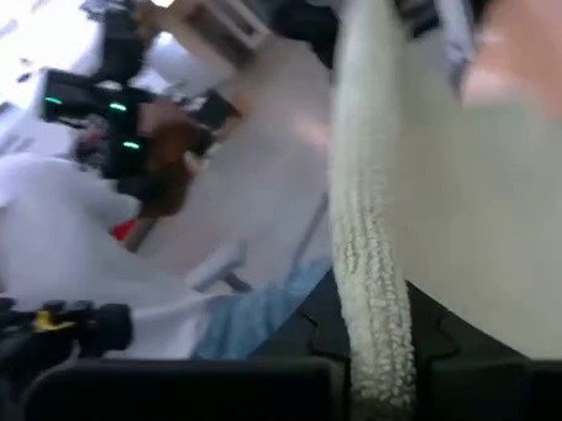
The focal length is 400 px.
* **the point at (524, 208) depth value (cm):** 16
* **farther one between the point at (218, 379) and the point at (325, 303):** point at (325, 303)
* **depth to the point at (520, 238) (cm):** 15
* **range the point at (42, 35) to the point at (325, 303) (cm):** 338
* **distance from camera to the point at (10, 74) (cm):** 286
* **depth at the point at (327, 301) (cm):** 8
